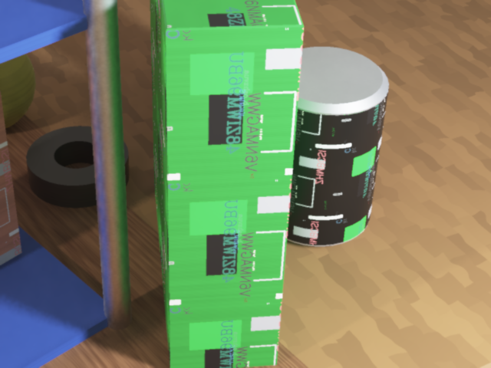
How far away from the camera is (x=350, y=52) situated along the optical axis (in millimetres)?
635

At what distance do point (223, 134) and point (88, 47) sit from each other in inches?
3.01

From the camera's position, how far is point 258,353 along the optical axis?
1.853 feet

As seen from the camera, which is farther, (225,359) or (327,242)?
(327,242)

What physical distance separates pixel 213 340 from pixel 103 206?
9.5cm

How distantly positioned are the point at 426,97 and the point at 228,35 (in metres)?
0.39

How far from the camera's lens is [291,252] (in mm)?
650

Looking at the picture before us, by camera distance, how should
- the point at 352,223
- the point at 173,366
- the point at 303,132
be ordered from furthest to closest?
the point at 352,223 → the point at 303,132 → the point at 173,366

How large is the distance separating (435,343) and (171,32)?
264 mm

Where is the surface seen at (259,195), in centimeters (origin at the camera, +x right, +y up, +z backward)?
(0.7, -0.6, -49.5)

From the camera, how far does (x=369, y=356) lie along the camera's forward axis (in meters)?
0.58

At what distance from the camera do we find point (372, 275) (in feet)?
2.08

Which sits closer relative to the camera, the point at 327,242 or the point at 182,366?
the point at 182,366

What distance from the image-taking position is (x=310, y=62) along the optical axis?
0.62m

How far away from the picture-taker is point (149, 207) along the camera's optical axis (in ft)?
2.23

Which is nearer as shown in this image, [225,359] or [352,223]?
[225,359]

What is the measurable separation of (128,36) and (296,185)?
0.978 feet

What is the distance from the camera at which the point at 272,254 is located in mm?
520

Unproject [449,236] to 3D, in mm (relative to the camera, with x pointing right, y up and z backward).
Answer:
(134, -35, -668)

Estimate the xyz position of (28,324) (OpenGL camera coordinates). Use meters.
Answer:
(-0.124, -0.081, -0.582)

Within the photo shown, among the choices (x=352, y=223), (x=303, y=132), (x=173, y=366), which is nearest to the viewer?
(x=173, y=366)

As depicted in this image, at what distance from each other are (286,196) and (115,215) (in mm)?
98

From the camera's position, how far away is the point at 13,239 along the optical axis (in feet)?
2.03
